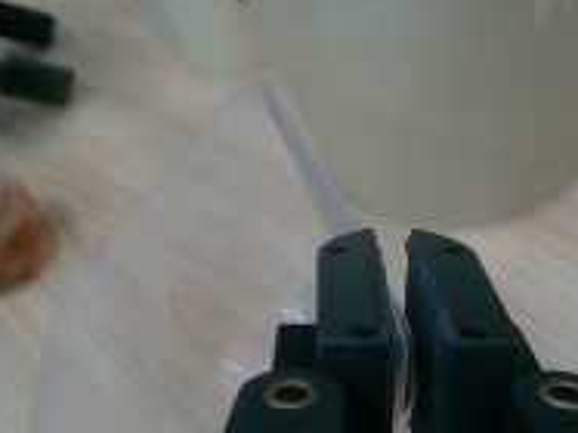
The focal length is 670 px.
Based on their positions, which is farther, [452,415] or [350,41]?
[350,41]

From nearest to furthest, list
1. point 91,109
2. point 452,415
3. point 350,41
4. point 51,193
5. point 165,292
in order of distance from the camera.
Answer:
1. point 452,415
2. point 350,41
3. point 165,292
4. point 51,193
5. point 91,109

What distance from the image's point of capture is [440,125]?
232 mm

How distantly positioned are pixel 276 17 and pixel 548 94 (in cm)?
9.6

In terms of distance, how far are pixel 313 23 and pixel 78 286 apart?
0.173 metres

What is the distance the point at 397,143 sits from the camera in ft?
0.807

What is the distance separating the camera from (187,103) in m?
0.391

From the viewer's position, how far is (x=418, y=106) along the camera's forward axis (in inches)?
8.96

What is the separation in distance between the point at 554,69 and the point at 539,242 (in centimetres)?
7.1

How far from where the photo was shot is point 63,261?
33.0 cm

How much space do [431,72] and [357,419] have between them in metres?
0.158

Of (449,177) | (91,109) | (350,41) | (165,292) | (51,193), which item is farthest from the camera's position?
(91,109)

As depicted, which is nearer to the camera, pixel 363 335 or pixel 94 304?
pixel 363 335

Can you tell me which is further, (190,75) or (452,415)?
(190,75)

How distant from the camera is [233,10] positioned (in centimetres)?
36.0

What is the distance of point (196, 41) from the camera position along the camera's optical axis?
14.85 inches

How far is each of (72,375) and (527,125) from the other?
21.2 centimetres

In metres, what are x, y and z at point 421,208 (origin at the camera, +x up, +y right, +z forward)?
(0.003, 0.054, 0.269)

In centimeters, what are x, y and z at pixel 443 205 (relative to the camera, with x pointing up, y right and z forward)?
(0.4, 6.2, 26.4)

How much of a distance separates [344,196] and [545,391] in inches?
9.29

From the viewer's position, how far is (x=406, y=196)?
26.7 centimetres

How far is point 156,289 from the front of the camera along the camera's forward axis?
0.308 m

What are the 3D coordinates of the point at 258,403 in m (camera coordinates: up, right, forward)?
(-0.020, -0.003, 0.069)
